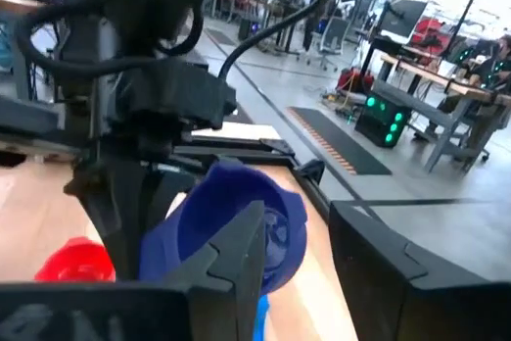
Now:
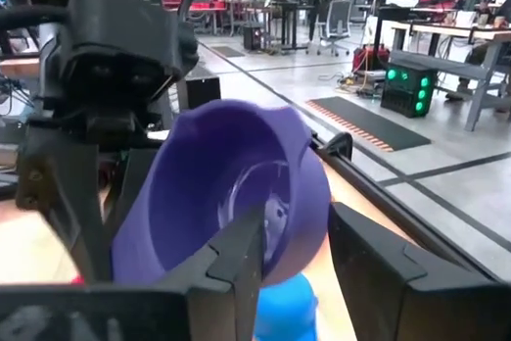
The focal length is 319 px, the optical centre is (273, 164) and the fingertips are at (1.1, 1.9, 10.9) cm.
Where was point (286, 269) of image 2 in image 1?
[279, 281]
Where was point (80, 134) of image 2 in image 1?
[128, 148]
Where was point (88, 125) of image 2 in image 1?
[139, 147]
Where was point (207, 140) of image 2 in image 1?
[229, 184]
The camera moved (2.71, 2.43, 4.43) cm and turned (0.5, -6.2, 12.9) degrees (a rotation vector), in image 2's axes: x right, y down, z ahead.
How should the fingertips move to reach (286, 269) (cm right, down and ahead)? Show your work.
In image 1: (279, 281)
Lens distortion: small
Corrected for the turn = (279, 281) rotated by (-0.5, 6.2, -12.9) degrees = (340, 277)
Parallax in x = 340 − 286 = 54 px
Pixels from centre = 340 − 273 = 67 px
Depth = (focal length × move right − pixels from centre × move ahead) / parallax = (319 × 2.71 − 67 × 4.43) / 54 = (864.49 − 296.81) / 54 = 567.68 / 54 = 10.5 cm
Right of the camera = (x − centre x) × depth / focal length = (286 − 273) × 10.5 / 319 = 0.4 cm
Down from the camera = (y − centre y) × depth / focal length = (269 − 164) × 10.5 / 319 = 3.5 cm
Offset = (right, down, depth) − fingertips = (0.4, 3.5, 10.5) − (1.1, 1.9, 10.9) = (-0.7, 1.6, -0.4) cm
Between the fingers? maybe
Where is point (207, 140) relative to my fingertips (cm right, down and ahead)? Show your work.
In image 1: (229, 184)
Lens distortion: small
Corrected for the turn = (229, 184) rotated by (-0.5, 6.2, -12.9) degrees = (269, 192)
Parallax in x = 269 − 207 = 62 px
Pixels from centre = 269 − 273 = -4 px
Depth = (focal length × move right − pixels from centre × move ahead) / parallax = (319 × 2.71 − (-4) × 4.43) / 62 = (864.49 − (-17.72)) / 62 = 882.21 / 62 = 14.2 cm
Right of the camera = (x − centre x) × depth / focal length = (207 − 273) × 14.2 / 319 = -2.9 cm
Down from the camera = (y − centre y) × depth / focal length = (140 − 164) × 14.2 / 319 = -1.1 cm
Offset = (right, down, depth) − fingertips = (-2.9, -1.1, 14.2) − (1.1, 1.9, 10.9) = (-4.0, -3.0, 3.3) cm
Between the fingers? no
